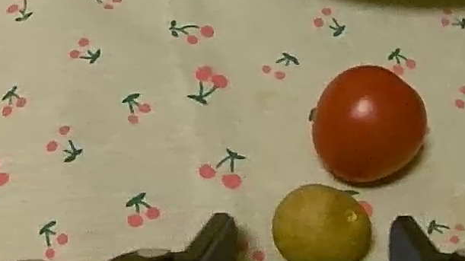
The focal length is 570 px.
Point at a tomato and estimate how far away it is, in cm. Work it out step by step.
Location: (371, 120)
Opposite edges: (325, 166), (407, 84)
Span in pixels = sqrt((407 - 325)^2 + (166 - 84)^2) = 116 px
Physical span ≈ 3.8 cm
Distance from the camera = focal length * physical span / span in pixels = 570 * 3.8 / 116 = 18.7 cm
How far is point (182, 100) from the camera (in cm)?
20.1
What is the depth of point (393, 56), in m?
0.231
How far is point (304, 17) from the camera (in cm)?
23.6
